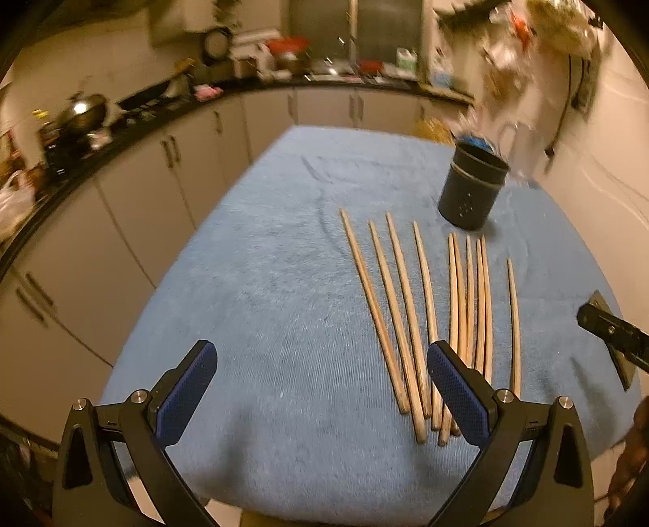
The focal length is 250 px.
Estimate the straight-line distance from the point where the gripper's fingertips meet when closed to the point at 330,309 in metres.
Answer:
0.082

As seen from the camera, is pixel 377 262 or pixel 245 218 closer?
pixel 377 262

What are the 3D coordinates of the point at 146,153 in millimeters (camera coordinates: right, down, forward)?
(-661, -438, 691)

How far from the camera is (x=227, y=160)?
4.330 ft

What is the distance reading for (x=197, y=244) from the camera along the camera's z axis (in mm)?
266

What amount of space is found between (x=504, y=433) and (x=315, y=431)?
128 mm

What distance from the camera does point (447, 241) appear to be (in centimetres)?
27.8

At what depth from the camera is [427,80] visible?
132.0cm

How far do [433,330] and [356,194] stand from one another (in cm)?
22.4

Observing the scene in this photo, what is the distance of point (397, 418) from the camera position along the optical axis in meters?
0.147

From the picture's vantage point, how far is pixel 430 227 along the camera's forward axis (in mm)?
295

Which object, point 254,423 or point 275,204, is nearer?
point 254,423

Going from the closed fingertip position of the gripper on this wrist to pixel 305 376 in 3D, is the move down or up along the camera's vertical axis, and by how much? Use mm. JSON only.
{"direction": "down", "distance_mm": 43}

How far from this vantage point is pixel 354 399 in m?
0.159

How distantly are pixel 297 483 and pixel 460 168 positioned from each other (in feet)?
1.149

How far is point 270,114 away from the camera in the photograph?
134.5 centimetres

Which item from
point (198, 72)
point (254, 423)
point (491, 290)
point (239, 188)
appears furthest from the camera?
point (198, 72)

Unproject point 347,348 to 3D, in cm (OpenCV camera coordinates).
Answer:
(1.9, 6.1, 18.7)

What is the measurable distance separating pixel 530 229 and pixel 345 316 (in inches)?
14.46

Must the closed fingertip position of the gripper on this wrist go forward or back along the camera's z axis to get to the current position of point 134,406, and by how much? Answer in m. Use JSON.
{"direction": "back", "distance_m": 0.076}

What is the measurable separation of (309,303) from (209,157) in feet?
4.075

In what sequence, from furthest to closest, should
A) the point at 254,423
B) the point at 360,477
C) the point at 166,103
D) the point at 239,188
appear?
1. the point at 166,103
2. the point at 239,188
3. the point at 254,423
4. the point at 360,477

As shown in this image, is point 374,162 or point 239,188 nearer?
point 239,188

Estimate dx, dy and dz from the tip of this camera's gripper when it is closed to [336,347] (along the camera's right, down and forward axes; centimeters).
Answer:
(1.1, 2.5, 5.7)

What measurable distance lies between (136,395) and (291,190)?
1.070 ft

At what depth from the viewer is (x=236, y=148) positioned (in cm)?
137.9

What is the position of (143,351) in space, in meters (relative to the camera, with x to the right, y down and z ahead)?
(-0.159, 0.073, 0.172)
